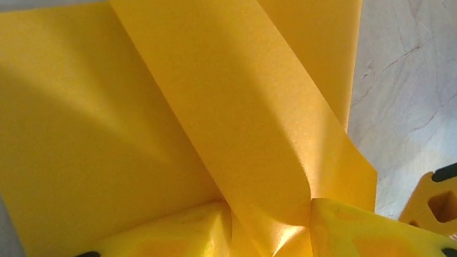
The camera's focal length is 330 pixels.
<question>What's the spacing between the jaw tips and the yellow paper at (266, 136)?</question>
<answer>approx. 0.031 m</answer>
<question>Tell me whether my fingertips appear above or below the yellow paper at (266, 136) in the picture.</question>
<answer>below</answer>
